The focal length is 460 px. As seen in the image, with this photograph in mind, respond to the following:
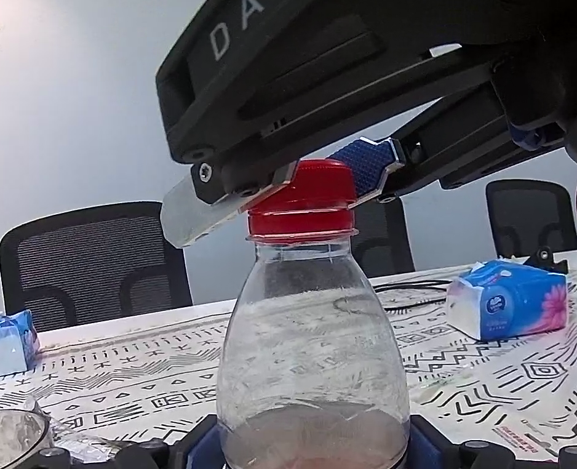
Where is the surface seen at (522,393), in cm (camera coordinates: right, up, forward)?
(15.4, -9.9, 25.7)

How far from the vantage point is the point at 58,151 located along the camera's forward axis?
5.137 ft

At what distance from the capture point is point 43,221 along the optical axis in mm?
917

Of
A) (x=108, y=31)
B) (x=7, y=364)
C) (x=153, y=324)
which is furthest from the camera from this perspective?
(x=108, y=31)

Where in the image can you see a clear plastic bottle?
(312,367)

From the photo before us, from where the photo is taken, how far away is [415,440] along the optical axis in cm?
11.4

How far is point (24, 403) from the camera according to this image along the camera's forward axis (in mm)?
339

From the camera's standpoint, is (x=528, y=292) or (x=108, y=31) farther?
(x=108, y=31)

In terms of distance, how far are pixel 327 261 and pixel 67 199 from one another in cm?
168.5

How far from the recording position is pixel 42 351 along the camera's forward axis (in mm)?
525

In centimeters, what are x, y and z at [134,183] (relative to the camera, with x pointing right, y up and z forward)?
(-58.0, 20.7, 166.0)

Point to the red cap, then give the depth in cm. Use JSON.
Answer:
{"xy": [304, 198], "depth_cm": 11.1}

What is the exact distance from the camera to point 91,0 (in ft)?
5.30

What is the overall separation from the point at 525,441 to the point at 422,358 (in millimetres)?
160

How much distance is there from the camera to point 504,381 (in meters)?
0.28

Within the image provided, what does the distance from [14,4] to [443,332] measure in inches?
79.96

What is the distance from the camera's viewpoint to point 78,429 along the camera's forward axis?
28.0cm

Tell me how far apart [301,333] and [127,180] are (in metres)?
1.68

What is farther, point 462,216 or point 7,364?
point 462,216
